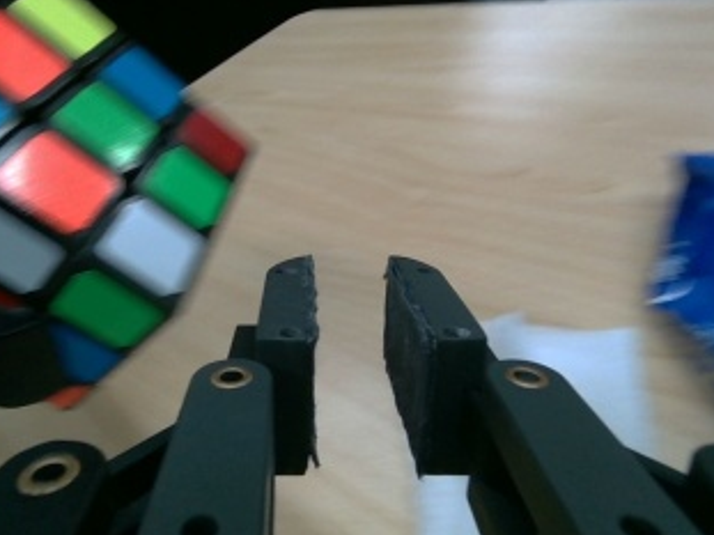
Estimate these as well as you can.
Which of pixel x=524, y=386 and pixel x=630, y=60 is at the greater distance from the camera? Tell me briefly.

pixel x=630, y=60

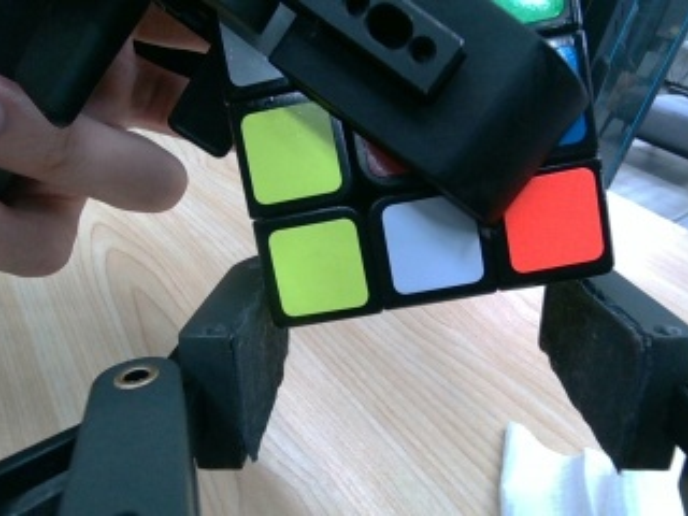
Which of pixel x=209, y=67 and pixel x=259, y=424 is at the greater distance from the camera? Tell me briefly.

pixel x=209, y=67

